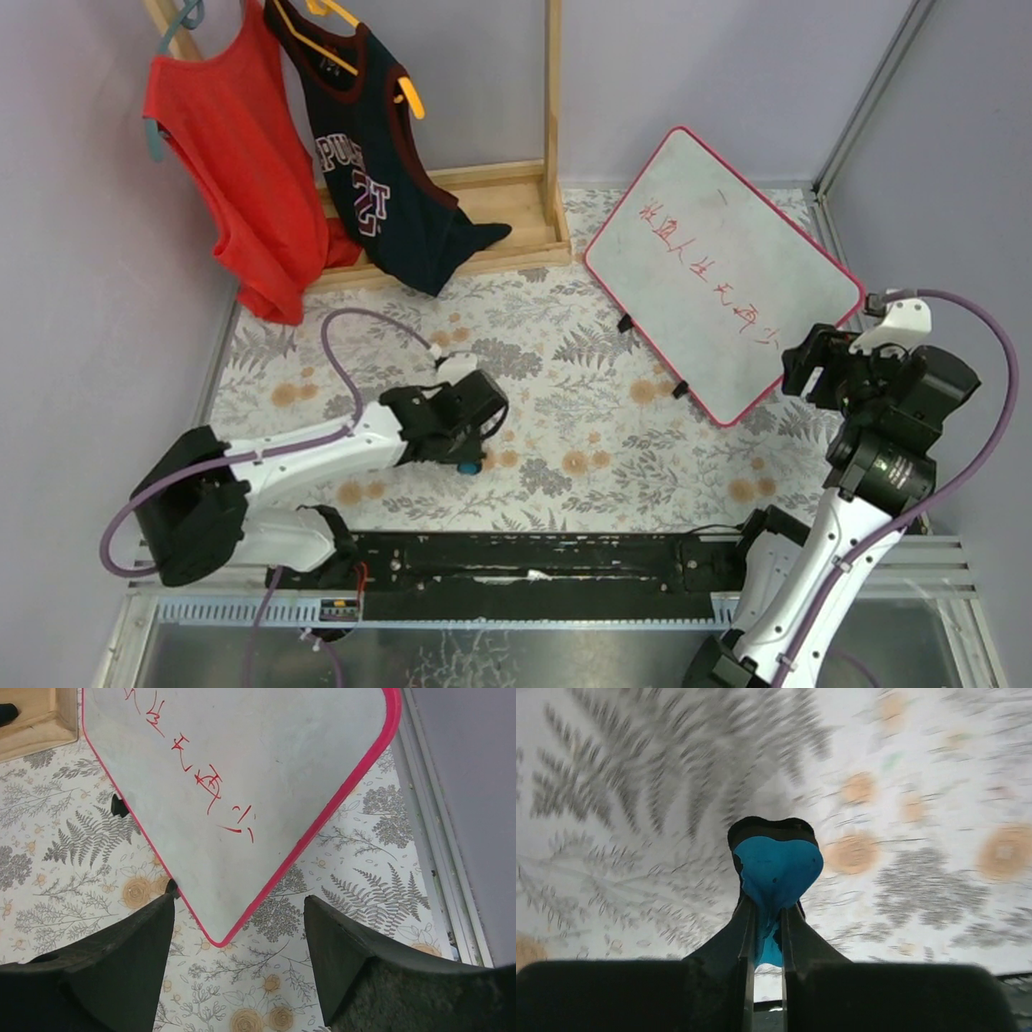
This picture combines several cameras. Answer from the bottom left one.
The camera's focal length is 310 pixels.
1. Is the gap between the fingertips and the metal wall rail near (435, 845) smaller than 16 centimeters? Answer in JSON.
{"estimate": false}
